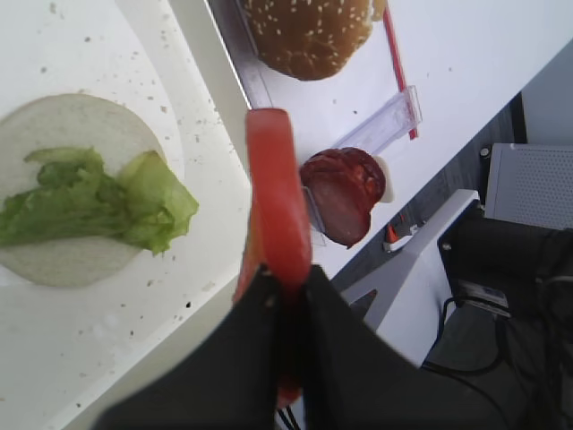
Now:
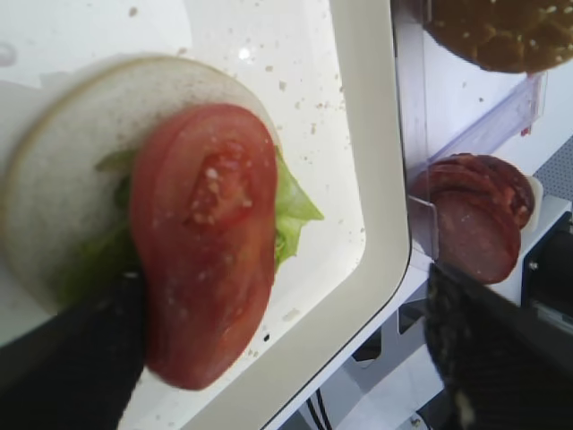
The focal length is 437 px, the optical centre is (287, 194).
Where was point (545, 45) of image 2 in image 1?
[321, 56]
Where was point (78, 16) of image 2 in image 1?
[8, 75]
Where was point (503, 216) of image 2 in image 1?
[349, 184]
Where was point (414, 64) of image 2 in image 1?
[256, 84]
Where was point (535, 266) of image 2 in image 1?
[448, 247]
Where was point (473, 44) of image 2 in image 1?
[285, 64]
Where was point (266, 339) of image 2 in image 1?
[188, 305]
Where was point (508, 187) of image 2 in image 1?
[358, 165]
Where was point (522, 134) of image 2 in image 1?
[411, 138]
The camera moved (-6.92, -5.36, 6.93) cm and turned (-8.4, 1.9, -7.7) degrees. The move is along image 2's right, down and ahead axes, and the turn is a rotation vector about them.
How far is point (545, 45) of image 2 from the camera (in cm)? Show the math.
Same point in image 1: (321, 56)
Lens distortion: small
Corrected for the turn = (321, 56) rotated by (8.4, -1.9, 7.7) degrees = (332, -12)
Shift in x = 332 - 545 = -213 px
Pixels from centre = 332 - 287 = 45 px
Depth = (focal length * move right - pixels from centre * move ahead) / shift = (437 * (-6.92) - 45 * 6.93) / (-213) = (-3024.04 - 311.85) / (-213) = -3335.89 / (-213) = 15.7 cm
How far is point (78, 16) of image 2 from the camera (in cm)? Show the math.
Same point in image 1: (8, 75)
Lens distortion: small
Corrected for the turn = (8, 75) rotated by (8.4, -1.9, 7.7) degrees = (-6, -42)
Shift in x = -6 - 78 = -84 px
Pixels from centre = -6 - 287 = -293 px
Depth = (focal length * move right - pixels from centre * move ahead) / shift = (437 * (-6.92) - (-293) * 6.93) / (-84) = (-3024.04 - (-2030.49)) / (-84) = -993.55 / (-84) = 11.8 cm
